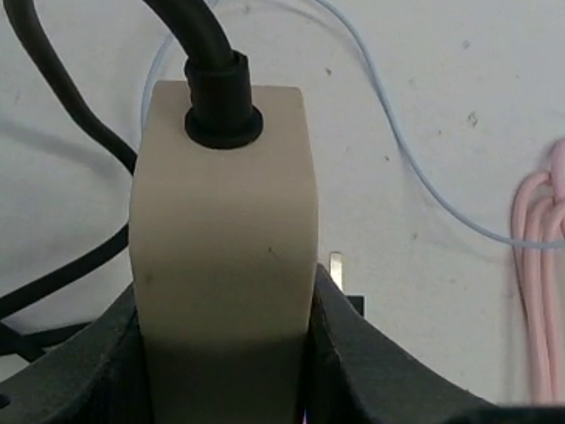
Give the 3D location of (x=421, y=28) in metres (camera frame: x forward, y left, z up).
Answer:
(0.348, -0.081, 0.107)

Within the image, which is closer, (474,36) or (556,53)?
(474,36)

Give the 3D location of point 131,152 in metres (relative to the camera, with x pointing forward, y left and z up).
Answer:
(0.266, 0.067, 0.026)

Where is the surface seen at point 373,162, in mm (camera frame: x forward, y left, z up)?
(328, -49, 27)

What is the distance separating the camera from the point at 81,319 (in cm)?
26.3

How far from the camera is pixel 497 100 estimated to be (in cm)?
36.7

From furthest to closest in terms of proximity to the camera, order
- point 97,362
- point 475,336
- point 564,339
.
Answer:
point 564,339
point 475,336
point 97,362

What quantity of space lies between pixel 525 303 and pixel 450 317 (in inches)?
2.11

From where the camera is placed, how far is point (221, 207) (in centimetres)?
9.3

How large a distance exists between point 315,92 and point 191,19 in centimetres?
23.1

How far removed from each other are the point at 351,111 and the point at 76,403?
0.270m

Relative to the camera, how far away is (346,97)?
1.065 ft

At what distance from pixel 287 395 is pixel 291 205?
4.3cm

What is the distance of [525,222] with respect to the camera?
367 mm

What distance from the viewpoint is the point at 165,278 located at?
0.097 m

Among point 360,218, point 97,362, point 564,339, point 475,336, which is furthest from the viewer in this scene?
point 564,339

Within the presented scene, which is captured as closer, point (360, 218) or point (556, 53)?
point (360, 218)

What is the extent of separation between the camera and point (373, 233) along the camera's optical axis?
12.79 inches

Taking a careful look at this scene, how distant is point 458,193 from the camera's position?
0.350 m

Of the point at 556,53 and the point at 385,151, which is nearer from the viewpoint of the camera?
the point at 385,151

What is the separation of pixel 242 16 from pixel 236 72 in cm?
22.4

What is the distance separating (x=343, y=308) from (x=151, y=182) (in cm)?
4.5

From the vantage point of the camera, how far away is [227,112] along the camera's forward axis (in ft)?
0.321
